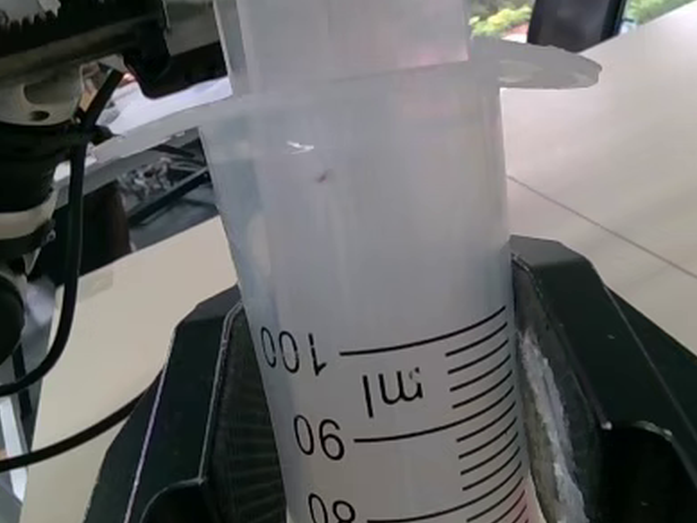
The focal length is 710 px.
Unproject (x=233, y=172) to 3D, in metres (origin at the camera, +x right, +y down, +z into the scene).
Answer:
(-0.012, -0.009, 0.074)

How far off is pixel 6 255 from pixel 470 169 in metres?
0.247

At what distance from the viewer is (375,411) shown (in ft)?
0.249

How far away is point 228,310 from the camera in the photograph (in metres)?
0.081

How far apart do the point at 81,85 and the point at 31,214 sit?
0.189 ft

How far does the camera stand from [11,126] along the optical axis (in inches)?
9.65

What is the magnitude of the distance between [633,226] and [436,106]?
14.92 inches

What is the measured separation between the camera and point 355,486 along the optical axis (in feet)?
0.258

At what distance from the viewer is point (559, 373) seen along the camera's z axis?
0.069 m

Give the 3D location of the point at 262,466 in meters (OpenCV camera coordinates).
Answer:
(-0.009, 0.022, 0.075)

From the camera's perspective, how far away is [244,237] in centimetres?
7.5

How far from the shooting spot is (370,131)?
69mm

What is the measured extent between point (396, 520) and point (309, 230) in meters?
0.034

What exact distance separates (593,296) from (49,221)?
0.857 ft

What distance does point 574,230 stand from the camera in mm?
432

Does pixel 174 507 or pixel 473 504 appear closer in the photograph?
pixel 174 507

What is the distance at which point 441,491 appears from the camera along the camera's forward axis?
0.080 m

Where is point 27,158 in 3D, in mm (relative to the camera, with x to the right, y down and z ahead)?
(-118, -38, 256)

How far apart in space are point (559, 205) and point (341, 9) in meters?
0.416

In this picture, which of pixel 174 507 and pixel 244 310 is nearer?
pixel 174 507
